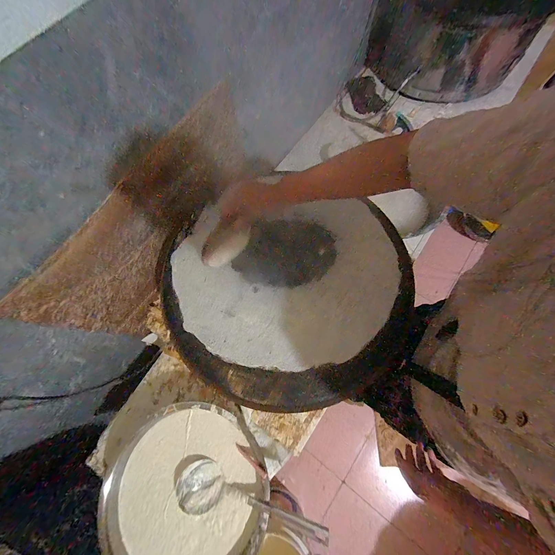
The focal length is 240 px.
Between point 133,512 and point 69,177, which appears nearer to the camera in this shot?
point 69,177

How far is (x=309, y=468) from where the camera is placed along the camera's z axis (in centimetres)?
117.5

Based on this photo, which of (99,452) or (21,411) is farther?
(99,452)

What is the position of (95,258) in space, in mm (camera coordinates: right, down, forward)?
(-407, -42, 544)

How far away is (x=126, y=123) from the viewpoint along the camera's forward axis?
46.5 cm

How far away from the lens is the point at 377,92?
1.100 metres

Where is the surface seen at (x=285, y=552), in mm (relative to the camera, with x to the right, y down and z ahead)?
(37, 1249, 1105)

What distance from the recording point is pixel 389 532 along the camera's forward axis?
106.1 cm

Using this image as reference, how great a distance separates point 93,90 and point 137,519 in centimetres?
89.6

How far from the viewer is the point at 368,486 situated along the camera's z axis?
1131 millimetres

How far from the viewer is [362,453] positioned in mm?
1181

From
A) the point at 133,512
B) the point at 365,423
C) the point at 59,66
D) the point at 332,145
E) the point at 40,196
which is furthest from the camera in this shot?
the point at 365,423

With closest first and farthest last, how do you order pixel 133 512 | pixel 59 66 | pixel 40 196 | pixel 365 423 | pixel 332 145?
pixel 59 66, pixel 40 196, pixel 133 512, pixel 332 145, pixel 365 423

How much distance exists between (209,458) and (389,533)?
1020 mm

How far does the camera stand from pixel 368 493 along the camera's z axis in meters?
1.122

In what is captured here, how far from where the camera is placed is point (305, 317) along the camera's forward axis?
0.505 metres

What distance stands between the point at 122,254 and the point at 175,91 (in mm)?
384

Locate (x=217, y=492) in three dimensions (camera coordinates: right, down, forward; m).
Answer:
(-0.148, 0.532, 0.602)

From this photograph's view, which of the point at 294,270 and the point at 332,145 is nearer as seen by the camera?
the point at 294,270

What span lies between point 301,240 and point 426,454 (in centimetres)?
55.4

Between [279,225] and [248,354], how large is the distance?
286 mm

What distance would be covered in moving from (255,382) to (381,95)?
131.7cm

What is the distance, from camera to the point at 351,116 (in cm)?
106.1
